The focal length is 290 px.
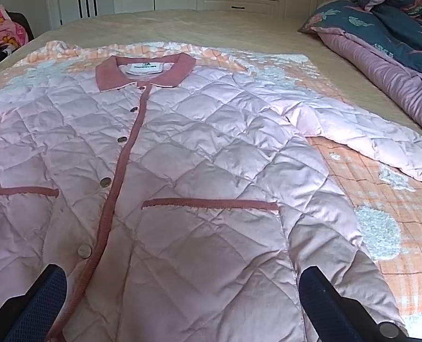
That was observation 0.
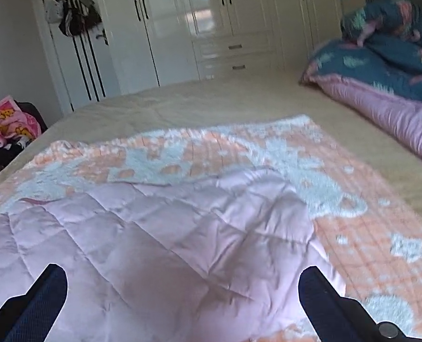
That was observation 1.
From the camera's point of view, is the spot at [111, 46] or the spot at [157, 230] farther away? the spot at [111, 46]
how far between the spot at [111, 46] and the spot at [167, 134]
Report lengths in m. 2.141 metres
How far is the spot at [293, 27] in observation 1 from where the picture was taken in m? 2.505 metres
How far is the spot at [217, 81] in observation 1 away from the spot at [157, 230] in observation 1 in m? 1.467 metres
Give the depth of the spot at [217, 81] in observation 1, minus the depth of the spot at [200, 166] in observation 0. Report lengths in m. 1.308 metres
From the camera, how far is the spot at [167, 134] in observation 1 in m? 0.881 metres
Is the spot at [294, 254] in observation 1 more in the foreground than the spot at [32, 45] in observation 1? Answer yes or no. yes
